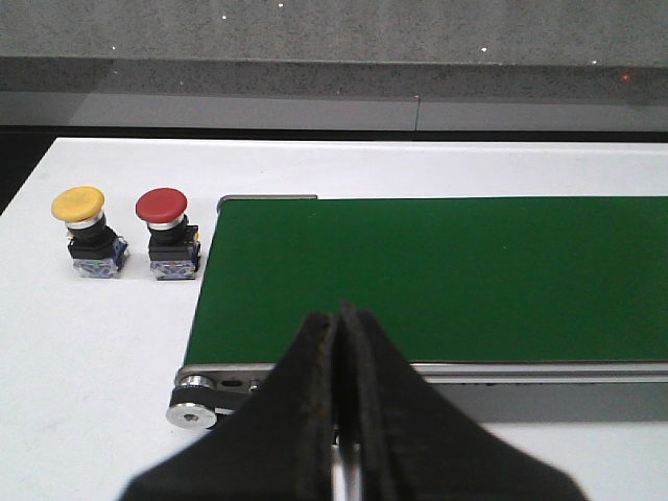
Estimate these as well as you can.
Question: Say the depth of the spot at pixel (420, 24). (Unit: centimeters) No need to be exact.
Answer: 60 cm.

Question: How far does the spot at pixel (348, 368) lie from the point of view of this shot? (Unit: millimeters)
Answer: 104 mm.

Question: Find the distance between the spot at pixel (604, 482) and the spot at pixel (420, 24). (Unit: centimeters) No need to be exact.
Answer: 49 cm.

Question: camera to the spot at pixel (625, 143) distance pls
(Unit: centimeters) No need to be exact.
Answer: 59 cm.

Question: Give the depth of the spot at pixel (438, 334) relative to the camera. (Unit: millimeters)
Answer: 314 mm.

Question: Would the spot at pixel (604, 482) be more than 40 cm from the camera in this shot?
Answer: No.

